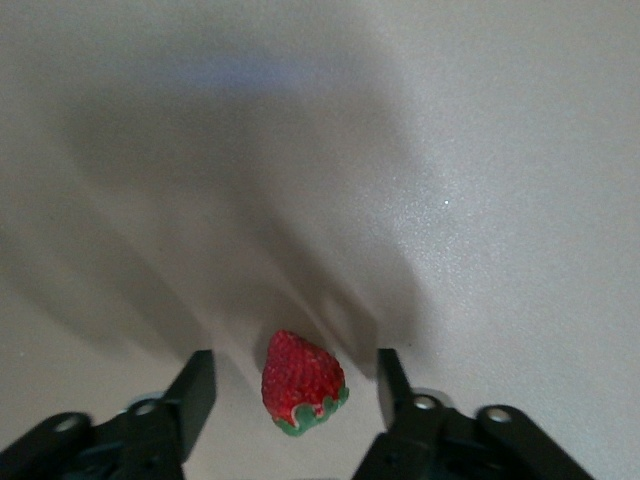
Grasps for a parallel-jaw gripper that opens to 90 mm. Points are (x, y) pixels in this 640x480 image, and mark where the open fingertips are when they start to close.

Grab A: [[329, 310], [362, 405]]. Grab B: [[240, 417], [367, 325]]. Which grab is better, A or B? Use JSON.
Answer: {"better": "B", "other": "slips"}

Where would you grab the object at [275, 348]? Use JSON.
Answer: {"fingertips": [[258, 444], [361, 309]]}

